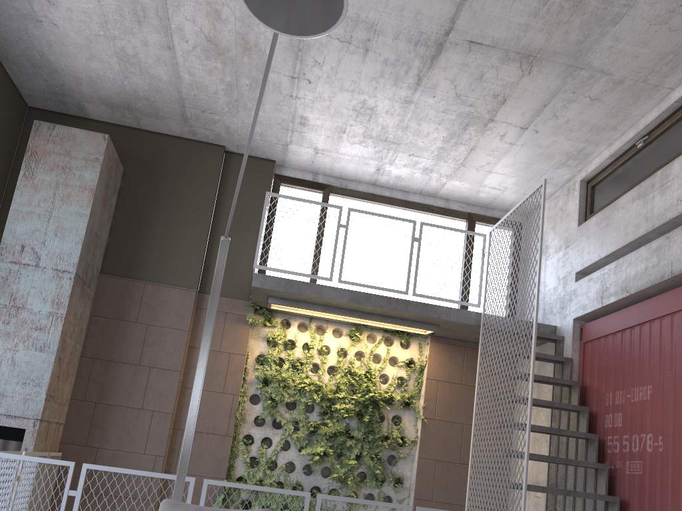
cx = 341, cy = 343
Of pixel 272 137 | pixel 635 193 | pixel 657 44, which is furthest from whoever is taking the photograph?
pixel 272 137

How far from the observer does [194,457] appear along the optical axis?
22.7 ft

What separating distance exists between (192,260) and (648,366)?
17.0 feet

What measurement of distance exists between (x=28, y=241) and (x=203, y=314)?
206 centimetres

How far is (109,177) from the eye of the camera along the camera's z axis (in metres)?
6.81

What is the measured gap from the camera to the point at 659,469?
5066mm

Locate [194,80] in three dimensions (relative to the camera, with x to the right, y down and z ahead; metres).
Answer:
(-1.59, -2.86, 6.35)

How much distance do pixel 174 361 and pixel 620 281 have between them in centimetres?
499

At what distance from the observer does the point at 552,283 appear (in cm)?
731

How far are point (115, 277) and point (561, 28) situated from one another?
539 cm

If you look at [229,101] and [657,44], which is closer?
[657,44]

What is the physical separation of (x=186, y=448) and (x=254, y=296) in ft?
10.9

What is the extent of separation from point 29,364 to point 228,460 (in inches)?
94.3

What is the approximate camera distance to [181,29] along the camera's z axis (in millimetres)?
5603

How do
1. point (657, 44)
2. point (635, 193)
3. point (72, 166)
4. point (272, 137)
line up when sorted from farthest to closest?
point (272, 137) > point (72, 166) > point (635, 193) > point (657, 44)

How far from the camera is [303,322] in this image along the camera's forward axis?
759 centimetres

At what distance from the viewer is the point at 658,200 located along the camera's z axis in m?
5.48

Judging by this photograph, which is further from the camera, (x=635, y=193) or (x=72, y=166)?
(x=72, y=166)

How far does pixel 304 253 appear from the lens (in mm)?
7769

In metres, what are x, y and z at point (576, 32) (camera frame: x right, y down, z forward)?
(2.01, -2.66, 4.99)

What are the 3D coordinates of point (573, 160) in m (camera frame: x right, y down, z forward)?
(2.74, -2.16, 6.88)

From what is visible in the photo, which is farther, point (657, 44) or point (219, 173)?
point (219, 173)

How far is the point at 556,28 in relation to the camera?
498cm
